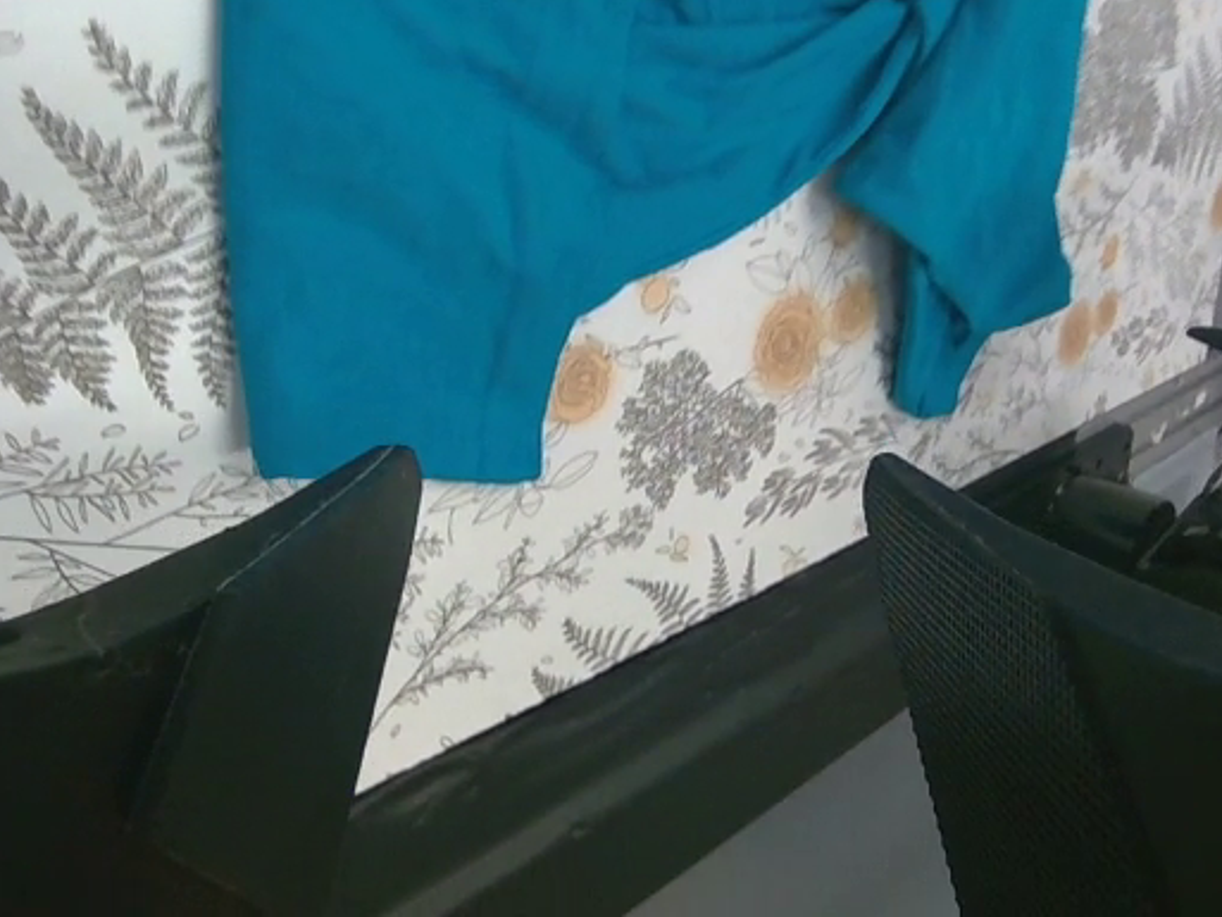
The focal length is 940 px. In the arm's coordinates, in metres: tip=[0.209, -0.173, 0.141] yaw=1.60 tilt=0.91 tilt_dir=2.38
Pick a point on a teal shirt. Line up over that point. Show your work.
Teal shirt: at (556, 22)
Where the gripper would land: (317, 322)
Gap right in the image ≈ 0.074 m
Gap up in the image ≈ 0.075 m
Image right, in the arm's axes = (cos(yaw), sin(yaw)) = (cos(1.60), sin(1.60)) = (-0.029, 1.000)
Image up, in the arm's axes = (-sin(yaw), cos(yaw)) = (-1.000, -0.029)
Move = gap right · image right + gap up · image up = 0.074 · (-0.029, 1.000) + 0.075 · (-1.000, -0.029) = (-0.077, 0.072) m
Target = tip + move = (0.209, -0.173) + (-0.077, 0.072) = (0.132, -0.101) m
Length of the move = √((-0.077)² + 0.072²) = 0.105 m
Lined up already (within 0.02 m)? 0.105 ≥ 0.02, so no
